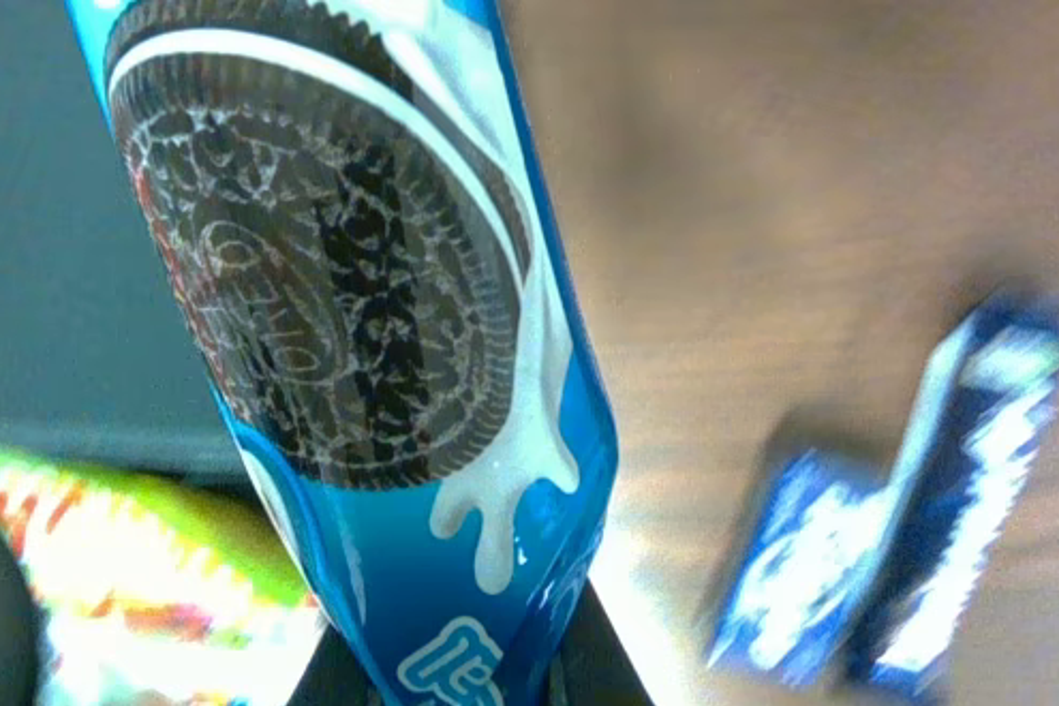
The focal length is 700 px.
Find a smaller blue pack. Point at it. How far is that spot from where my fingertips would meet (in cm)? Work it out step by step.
Where the fingertips would meet: at (450, 637), depth ≈ 9.5 cm
Smaller blue pack: at (811, 555), depth ≈ 23.3 cm
Forward = object depth − fingertip depth = 23.3 − 9.5 = 13.8 cm
Right of the fingertips ≈ 12.2 cm
Down from the fingertips ≈ 2.4 cm
Distance = √(forward² + right² + down²) = √(13.8² + 12.2² + 2.4²) = 18.6 cm
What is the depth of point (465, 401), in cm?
6.8
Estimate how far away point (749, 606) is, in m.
0.24
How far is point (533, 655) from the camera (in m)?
0.07
